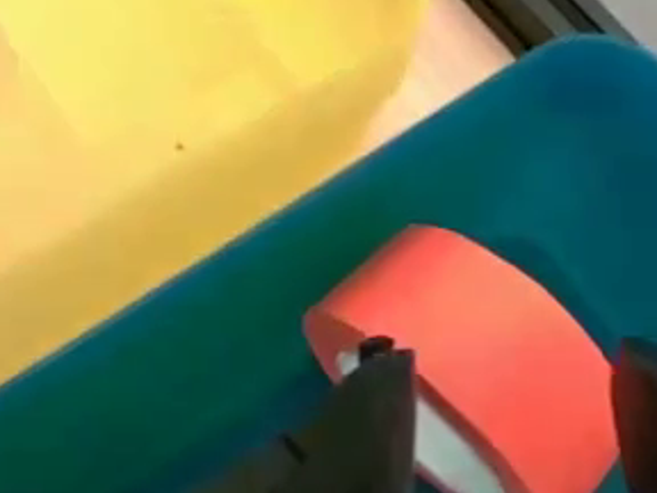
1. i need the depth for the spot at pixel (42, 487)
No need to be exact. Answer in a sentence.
From the lens, the spot at pixel (42, 487) is about 13 centimetres away.
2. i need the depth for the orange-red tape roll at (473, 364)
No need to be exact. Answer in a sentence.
From the lens, the orange-red tape roll at (473, 364) is about 11 centimetres away.
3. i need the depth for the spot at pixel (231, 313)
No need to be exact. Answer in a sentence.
From the lens, the spot at pixel (231, 313) is about 13 centimetres away.
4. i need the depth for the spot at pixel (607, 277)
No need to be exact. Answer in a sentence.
From the lens, the spot at pixel (607, 277) is about 17 centimetres away.
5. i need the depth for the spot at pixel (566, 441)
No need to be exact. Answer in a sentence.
From the lens, the spot at pixel (566, 441) is about 11 centimetres away.
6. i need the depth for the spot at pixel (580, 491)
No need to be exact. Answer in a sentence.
From the lens, the spot at pixel (580, 491) is about 11 centimetres away.
